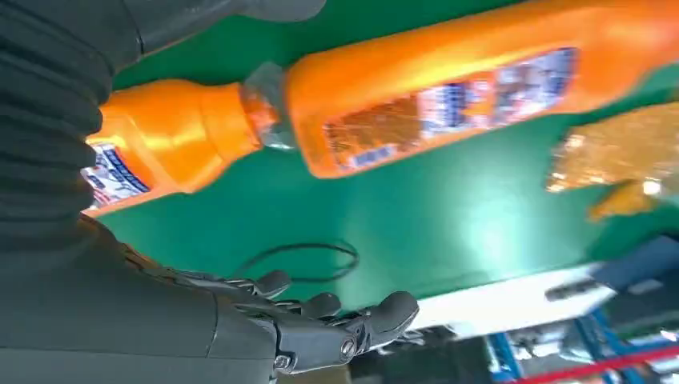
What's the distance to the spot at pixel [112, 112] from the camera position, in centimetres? 22.5cm
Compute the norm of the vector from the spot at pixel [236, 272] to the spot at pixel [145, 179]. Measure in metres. 0.270m
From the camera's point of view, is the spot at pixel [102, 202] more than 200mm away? yes
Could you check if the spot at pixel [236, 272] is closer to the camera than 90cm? yes
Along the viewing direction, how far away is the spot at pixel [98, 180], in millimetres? 247mm
